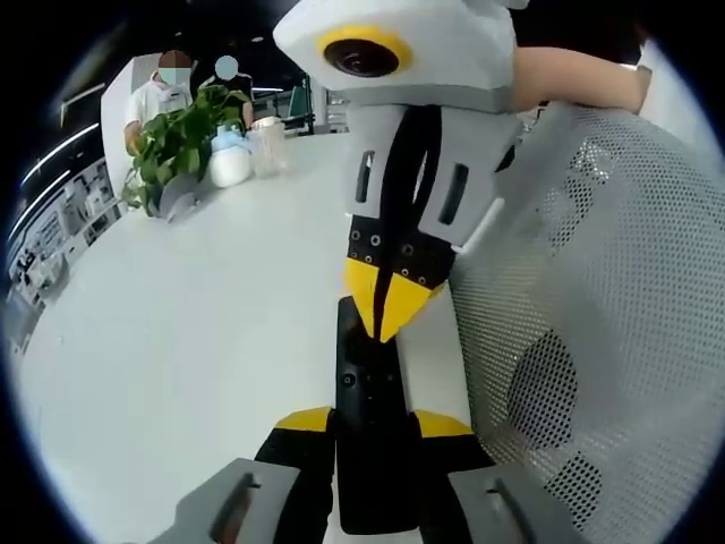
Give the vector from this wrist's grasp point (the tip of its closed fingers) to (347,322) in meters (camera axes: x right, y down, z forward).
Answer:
(-0.016, -0.030, 0.032)

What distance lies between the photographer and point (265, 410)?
0.124 m

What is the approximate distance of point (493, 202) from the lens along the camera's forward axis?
83 millimetres

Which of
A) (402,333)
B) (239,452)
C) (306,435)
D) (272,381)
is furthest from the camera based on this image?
(402,333)

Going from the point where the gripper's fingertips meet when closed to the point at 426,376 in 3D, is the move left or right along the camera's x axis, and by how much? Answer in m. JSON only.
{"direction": "right", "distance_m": 0.036}

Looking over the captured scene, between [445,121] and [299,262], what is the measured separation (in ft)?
0.631

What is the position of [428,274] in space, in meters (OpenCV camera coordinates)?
(0.024, -0.007, 0.105)

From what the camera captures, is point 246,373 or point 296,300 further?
point 296,300

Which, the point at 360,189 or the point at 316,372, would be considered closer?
the point at 360,189

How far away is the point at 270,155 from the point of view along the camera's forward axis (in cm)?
42.9

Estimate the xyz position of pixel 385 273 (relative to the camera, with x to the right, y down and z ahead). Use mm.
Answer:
(5, -9, 122)

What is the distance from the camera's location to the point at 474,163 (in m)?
0.079

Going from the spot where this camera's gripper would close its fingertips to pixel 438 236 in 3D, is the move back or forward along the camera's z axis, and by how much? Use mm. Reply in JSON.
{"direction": "back", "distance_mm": 27}

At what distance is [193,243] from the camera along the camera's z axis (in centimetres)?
27.2

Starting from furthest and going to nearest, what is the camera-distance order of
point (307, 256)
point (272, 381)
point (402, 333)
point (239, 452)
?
point (307, 256) > point (402, 333) > point (272, 381) > point (239, 452)

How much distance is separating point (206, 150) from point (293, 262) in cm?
43.1

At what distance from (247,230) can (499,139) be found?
0.312m

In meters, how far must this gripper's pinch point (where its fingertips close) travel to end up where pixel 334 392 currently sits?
0.028

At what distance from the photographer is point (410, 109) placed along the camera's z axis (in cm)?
8.5

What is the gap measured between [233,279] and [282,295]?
67mm

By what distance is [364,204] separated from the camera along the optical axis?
113 mm

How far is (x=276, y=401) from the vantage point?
12.9cm

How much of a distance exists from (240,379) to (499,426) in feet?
0.564

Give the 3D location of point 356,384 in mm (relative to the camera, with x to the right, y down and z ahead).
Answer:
(-11, 52, 126)

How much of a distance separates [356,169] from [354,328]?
0.095m

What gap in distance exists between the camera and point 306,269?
22.5 centimetres
